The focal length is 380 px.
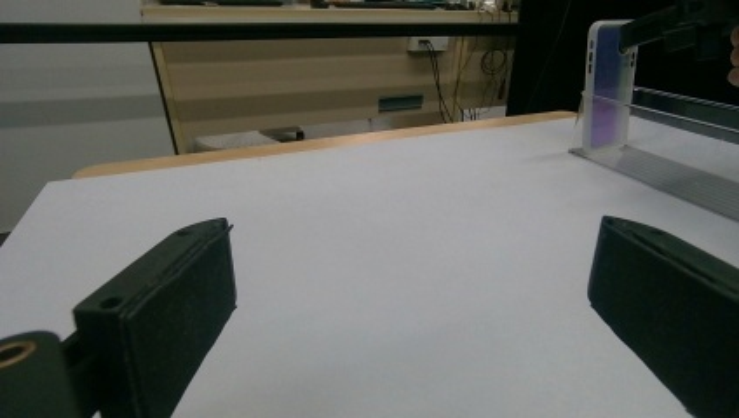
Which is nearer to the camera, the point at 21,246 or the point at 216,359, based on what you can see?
the point at 216,359

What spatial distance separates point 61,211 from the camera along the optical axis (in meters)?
0.32

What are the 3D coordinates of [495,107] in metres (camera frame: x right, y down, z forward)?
(0.606, -0.494, 1.828)

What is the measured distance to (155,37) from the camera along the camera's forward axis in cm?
93.7

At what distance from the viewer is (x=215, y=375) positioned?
7.27 inches

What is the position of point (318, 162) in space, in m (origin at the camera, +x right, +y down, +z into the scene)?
(-0.058, -0.052, 0.423)

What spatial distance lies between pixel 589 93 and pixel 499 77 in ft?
4.86

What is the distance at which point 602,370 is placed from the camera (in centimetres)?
19.1

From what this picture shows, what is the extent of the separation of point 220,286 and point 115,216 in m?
0.29

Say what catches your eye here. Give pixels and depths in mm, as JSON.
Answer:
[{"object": "case", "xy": [609, 82], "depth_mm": 427}]

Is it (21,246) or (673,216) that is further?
(673,216)

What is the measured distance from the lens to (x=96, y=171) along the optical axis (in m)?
0.44

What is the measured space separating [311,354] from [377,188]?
0.20m

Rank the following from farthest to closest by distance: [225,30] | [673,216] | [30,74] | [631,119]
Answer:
[30,74] > [225,30] > [631,119] > [673,216]

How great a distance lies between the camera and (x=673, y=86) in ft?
3.44

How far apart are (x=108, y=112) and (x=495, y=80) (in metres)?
1.57

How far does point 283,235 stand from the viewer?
29.4 cm

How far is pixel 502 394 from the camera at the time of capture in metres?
0.18
